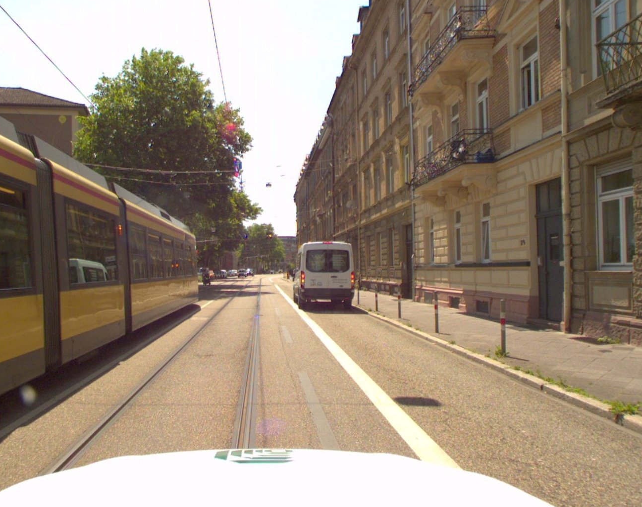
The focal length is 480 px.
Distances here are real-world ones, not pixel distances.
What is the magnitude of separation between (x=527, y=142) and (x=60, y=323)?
11.2 meters

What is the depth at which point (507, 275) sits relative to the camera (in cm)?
1363

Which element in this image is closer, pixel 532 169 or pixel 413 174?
pixel 532 169

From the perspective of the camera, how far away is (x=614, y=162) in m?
10.2

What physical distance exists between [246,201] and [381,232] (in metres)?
22.1

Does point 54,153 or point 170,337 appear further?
point 170,337

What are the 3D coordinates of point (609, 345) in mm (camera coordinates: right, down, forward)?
(4928, 1611, 9292)

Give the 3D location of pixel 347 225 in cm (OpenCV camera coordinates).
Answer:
(163, -211, 3740)

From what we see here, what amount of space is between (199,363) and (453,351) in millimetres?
4782

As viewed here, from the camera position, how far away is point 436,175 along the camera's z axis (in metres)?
16.8

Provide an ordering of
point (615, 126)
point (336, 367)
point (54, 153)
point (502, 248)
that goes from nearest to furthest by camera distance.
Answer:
1. point (54, 153)
2. point (336, 367)
3. point (615, 126)
4. point (502, 248)

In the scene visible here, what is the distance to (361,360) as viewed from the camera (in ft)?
26.8

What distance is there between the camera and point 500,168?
1385cm

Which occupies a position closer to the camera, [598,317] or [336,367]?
[336,367]

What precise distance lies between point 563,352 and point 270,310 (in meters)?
10.9

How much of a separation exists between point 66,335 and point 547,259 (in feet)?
35.1

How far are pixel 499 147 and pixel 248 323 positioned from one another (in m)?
8.37

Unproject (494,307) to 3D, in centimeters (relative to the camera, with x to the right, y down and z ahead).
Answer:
(464, 151, 1421)

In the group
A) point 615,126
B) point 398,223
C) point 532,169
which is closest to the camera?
point 615,126

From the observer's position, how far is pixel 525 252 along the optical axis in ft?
41.6

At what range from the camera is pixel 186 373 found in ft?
23.0

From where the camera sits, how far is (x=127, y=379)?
642cm

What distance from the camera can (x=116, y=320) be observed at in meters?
8.24
